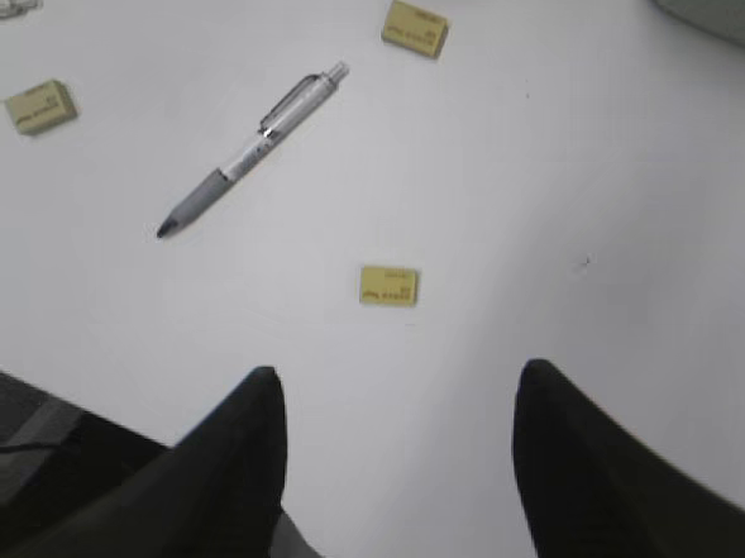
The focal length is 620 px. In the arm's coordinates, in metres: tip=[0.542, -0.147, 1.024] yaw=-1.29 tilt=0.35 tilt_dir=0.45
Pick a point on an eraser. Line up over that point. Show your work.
Eraser: at (411, 28)
Going straight down, the gripper lands at: (419, 288)
Offset right in the image ≈ -0.003 m
Offset up in the image ≈ 0.145 m
Image right, in the arm's axes = (cos(yaw), sin(yaw)) = (cos(-1.29), sin(-1.29)) = (0.277, -0.961)
Image up, in the arm's axes = (-sin(yaw), cos(yaw)) = (0.961, 0.277)
Move = offset right × image right + offset up × image up = -0.003 × (0.277, -0.961) + 0.145 × (0.961, 0.277) = (0.139, 0.043) m
New position = tip + move = (0.542, -0.147) + (0.139, 0.043) = (0.681, -0.104) m
Distance to move = √(0.139² + 0.043²) = 0.145 m
Lined up before the move (within 0.02 m)? 0.145 ≥ 0.02, so no
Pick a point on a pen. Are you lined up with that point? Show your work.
Pen: at (313, 89)
Going straight down, the gripper lands at: (419, 288)
Offset right in the image ≈ -0.058 m
Offset up in the image ≈ 0.113 m
Image right, in the arm's axes = (cos(yaw), sin(yaw)) = (cos(-1.29), sin(-1.29)) = (0.277, -0.961)
Image up, in the arm's axes = (-sin(yaw), cos(yaw)) = (0.961, 0.277)
Move = offset right × image right + offset up × image up = -0.058 × (0.277, -0.961) + 0.113 × (0.961, 0.277) = (0.093, 0.087) m
New position = tip + move = (0.542, -0.147) + (0.093, 0.087) = (0.635, -0.060) m
Distance to move = √(0.093² + 0.087²) = 0.127 m
Lined up (within 0.02 m)? 0.127 ≥ 0.02, so no
